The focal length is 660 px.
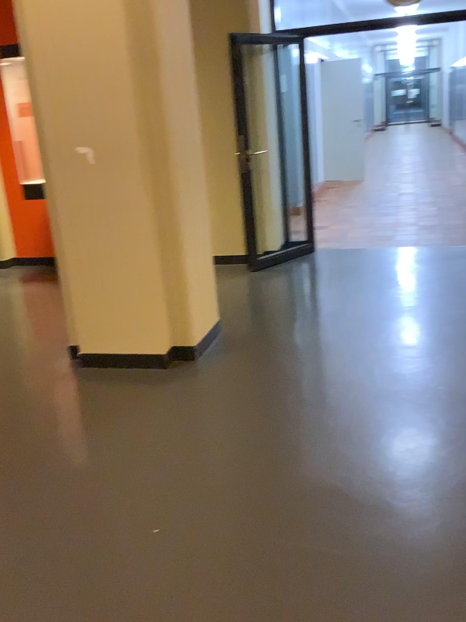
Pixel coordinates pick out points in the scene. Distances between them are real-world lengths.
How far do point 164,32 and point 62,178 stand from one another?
968mm

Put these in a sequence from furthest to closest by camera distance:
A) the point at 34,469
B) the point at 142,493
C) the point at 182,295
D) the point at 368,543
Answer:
1. the point at 182,295
2. the point at 34,469
3. the point at 142,493
4. the point at 368,543

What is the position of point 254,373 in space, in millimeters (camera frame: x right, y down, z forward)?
(118, 345, 3667)

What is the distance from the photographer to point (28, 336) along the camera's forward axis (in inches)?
184

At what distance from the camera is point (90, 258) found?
3.74 metres

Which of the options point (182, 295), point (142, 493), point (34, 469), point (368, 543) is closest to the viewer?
point (368, 543)

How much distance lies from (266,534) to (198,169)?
7.44 feet

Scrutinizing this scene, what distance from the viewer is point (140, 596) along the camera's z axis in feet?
6.75

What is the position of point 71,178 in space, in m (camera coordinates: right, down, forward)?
(-0.89, -0.73, 3.63)

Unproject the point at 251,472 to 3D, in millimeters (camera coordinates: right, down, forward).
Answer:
(74, 652, 2687)

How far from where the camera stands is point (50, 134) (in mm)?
3604

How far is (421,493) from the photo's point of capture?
7.97 feet

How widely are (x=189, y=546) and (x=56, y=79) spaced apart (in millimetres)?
2484

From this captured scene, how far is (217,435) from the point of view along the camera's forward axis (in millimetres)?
3019

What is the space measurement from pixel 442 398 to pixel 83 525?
175 cm

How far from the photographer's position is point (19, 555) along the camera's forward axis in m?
2.31

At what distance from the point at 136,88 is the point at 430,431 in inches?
89.0

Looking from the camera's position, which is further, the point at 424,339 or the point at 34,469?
the point at 424,339

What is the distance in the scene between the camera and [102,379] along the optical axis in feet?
12.3

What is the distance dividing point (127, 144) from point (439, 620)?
2.66 m

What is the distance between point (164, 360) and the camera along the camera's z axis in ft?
12.8

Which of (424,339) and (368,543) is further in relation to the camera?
(424,339)

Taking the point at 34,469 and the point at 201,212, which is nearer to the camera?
the point at 34,469
